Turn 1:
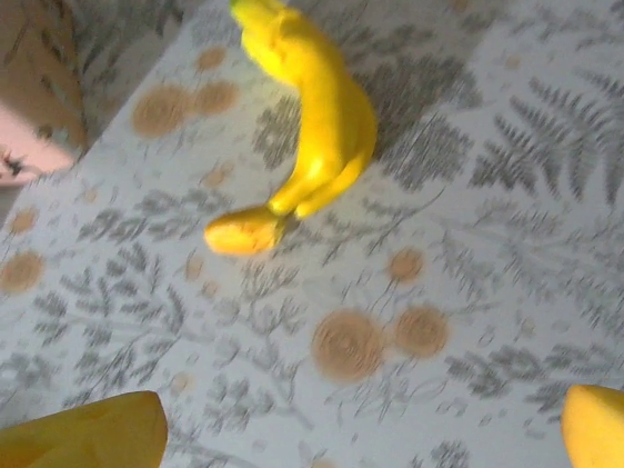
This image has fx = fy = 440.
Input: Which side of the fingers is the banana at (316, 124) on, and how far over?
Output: Left: 0.9 inches.
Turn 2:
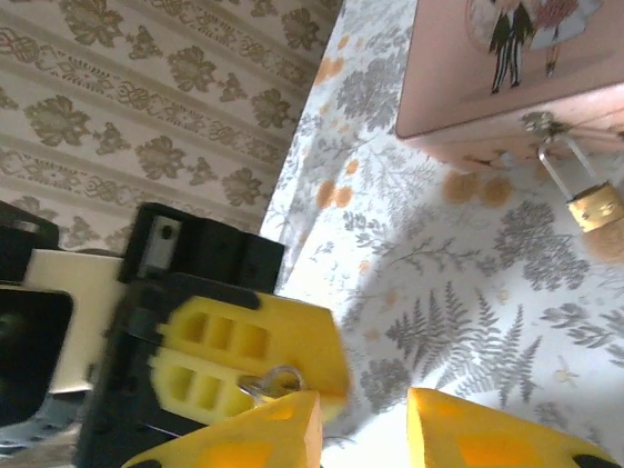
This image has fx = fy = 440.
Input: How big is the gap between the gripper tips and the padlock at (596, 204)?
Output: 10.2 inches.
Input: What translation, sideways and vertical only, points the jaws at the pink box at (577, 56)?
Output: Right: 5.1 inches, up: 2.6 inches.
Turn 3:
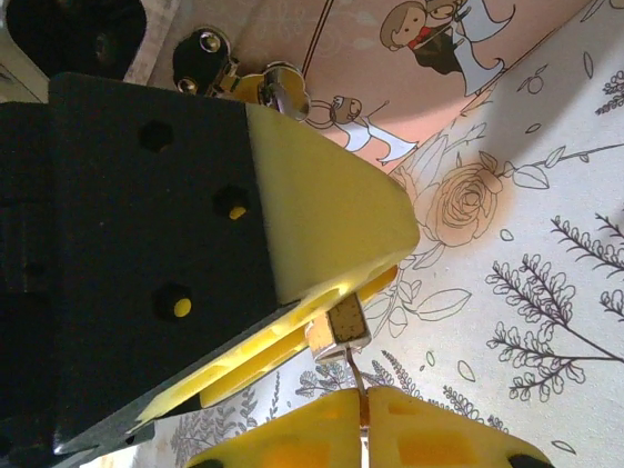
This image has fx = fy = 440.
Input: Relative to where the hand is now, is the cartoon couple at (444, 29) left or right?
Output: Right.
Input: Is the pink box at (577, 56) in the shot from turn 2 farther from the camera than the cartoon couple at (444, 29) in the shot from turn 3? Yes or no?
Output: Yes.
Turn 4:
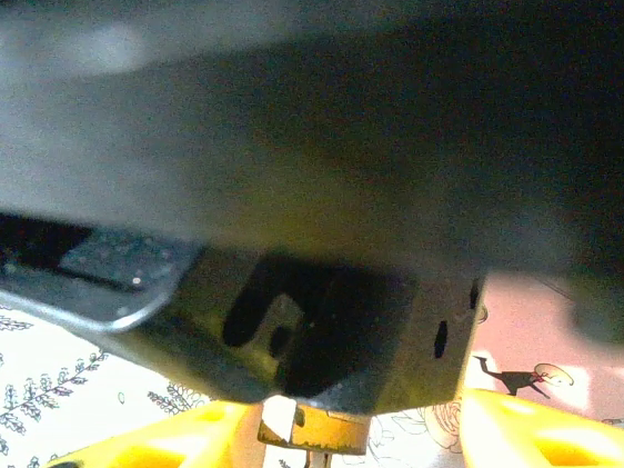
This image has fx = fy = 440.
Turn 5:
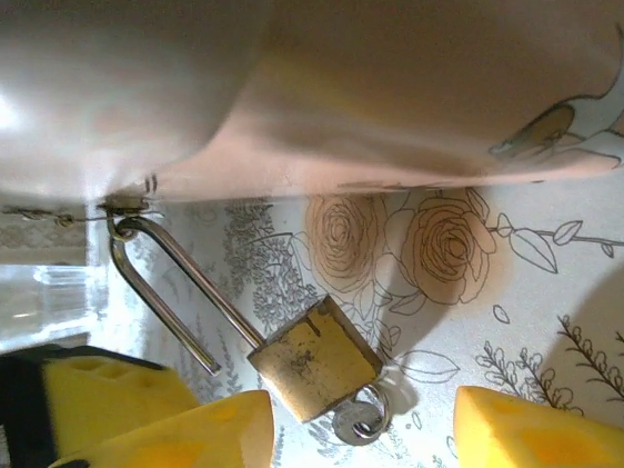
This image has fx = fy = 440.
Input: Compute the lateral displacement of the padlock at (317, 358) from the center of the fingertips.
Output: Left: 0.5 inches.
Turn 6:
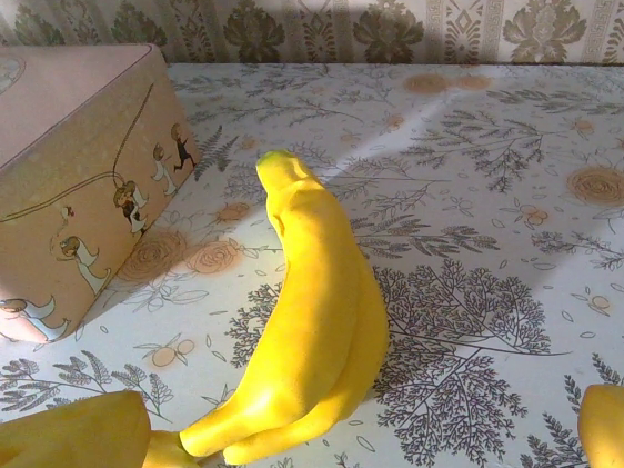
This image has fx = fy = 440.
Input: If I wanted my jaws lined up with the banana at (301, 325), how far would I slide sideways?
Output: Left: 0.8 inches.
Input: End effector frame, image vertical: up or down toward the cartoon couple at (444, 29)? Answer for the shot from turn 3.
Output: Up.
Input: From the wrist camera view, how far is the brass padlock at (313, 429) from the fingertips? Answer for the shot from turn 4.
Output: 0.7 inches.
